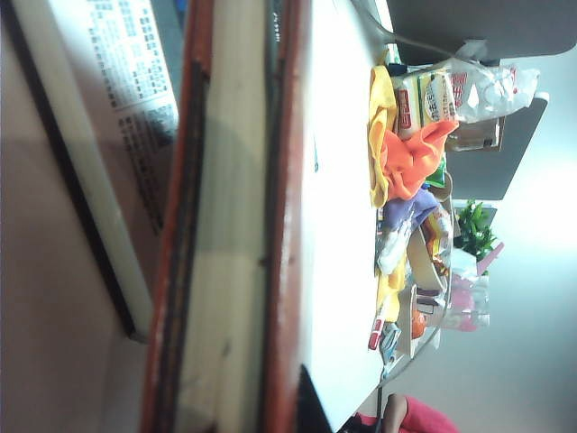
Checking: how far is the spot at pixel (439, 92) from my camera right now? Tell me briefly.
Somewhere near 747 millimetres.

Distance of the spot at pixel (517, 323) from the lens? Tell me briefly.
2964 millimetres from the camera.

What's the depth of the spot at pixel (242, 187) in this frame? Tell me briefly.
About 85 millimetres.

